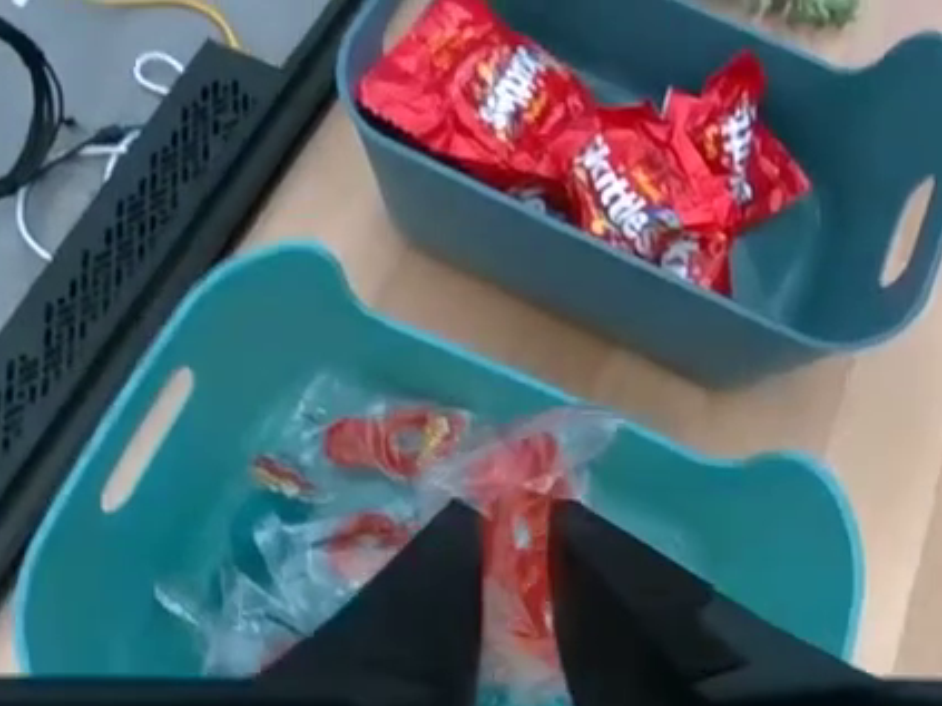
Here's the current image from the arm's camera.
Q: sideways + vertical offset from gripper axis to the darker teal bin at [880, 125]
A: right: 0.151 metres / up: 0.062 metres
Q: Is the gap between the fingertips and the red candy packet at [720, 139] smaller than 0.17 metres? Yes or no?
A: no
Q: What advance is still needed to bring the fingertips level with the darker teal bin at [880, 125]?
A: 0.201 metres
